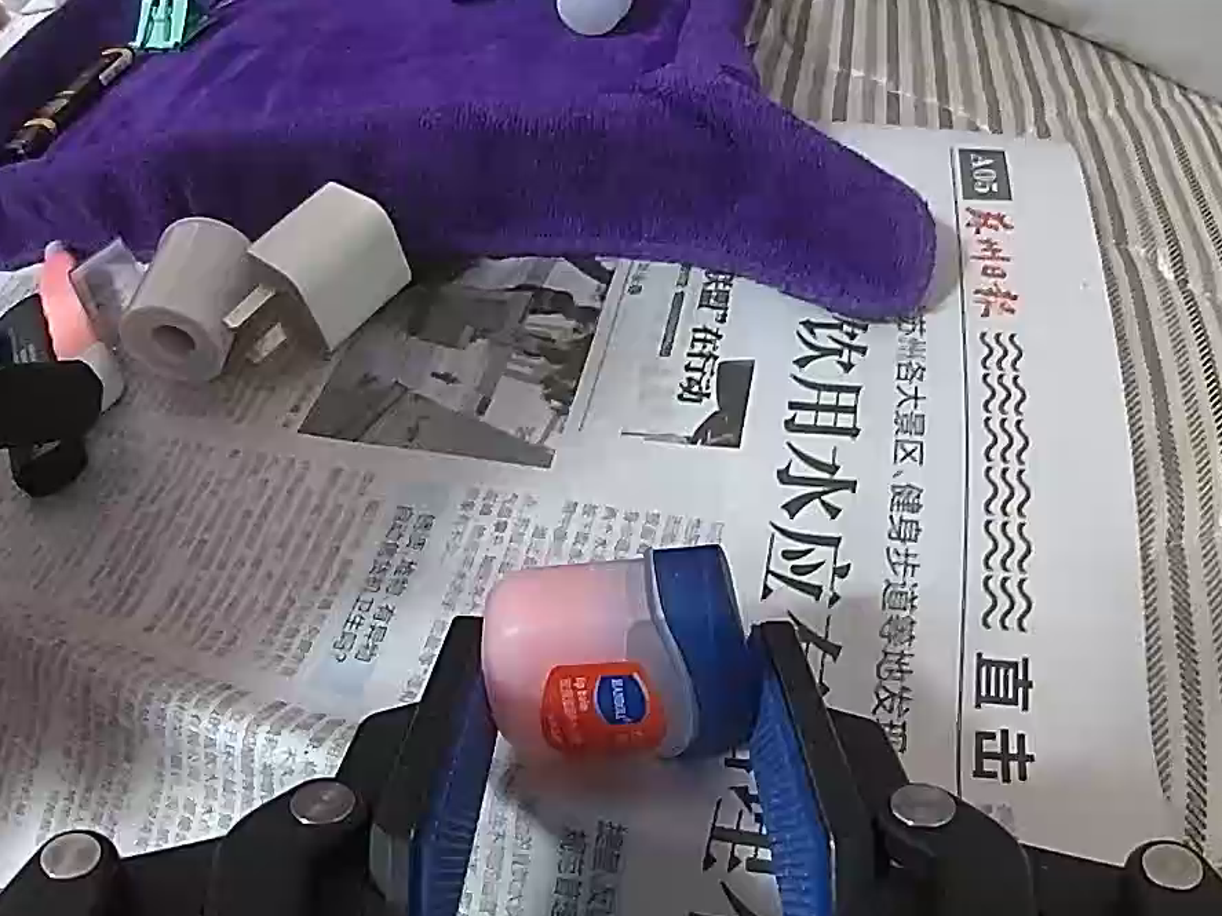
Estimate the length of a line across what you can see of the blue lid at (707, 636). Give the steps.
Actual size ≈ 2.7 cm
Endpoints: (693, 547), (726, 751)
Size in the image = √((726 - 693)² + (751 - 547)²) = 207 px
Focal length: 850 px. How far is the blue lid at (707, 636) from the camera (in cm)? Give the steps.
Depth = focal length · actual size / size in the image = 850 · 2.7 / 207 = 11.1 cm
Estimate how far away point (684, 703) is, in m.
0.099
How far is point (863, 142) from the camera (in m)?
0.215
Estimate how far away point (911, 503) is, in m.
0.150
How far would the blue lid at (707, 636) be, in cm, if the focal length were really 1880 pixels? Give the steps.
Depth = focal length · actual size / size in the image = 1880 · 2.7 / 207 = 24.5 cm
